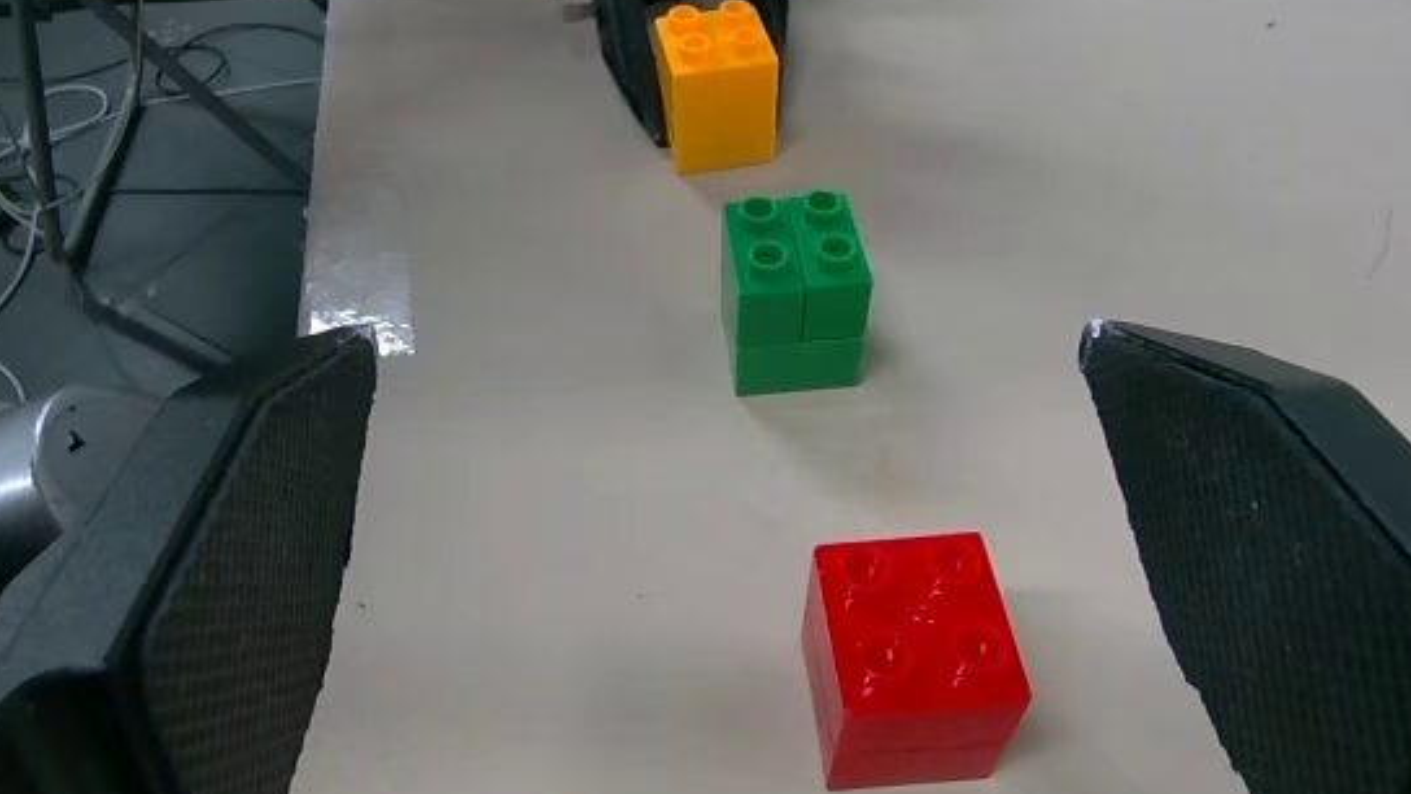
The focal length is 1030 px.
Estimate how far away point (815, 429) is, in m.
0.24
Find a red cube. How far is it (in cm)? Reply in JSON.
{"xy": [919, 660], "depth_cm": 16.0}
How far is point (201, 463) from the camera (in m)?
0.07
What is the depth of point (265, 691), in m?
0.07
